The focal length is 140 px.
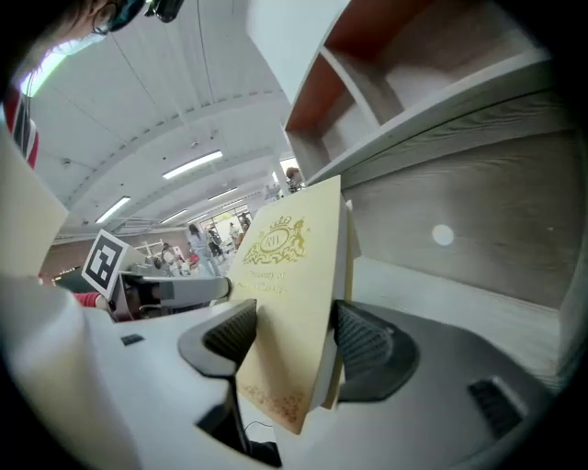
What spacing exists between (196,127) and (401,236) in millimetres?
2707

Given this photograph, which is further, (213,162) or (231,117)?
(213,162)

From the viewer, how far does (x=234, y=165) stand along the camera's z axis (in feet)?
10.553

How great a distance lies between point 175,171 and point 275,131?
2163mm

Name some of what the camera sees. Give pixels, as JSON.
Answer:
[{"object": "book", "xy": [286, 303]}]

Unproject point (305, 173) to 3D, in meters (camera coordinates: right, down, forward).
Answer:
(0.031, -0.185, 0.410)

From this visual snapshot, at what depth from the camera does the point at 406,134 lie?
15.5cm

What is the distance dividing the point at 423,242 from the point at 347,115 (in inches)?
14.87

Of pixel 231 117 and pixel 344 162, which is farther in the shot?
pixel 231 117

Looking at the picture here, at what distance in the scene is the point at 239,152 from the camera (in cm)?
298.3

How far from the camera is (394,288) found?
0.290 m

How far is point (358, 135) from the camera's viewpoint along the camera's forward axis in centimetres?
29.6

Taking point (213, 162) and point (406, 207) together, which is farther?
point (213, 162)

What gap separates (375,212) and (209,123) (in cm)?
257.2

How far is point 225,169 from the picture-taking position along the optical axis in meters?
3.206

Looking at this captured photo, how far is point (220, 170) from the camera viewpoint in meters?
3.105

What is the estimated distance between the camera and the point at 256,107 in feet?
5.566

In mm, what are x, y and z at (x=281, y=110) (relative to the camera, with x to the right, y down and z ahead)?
(-245, -2179, 1976)
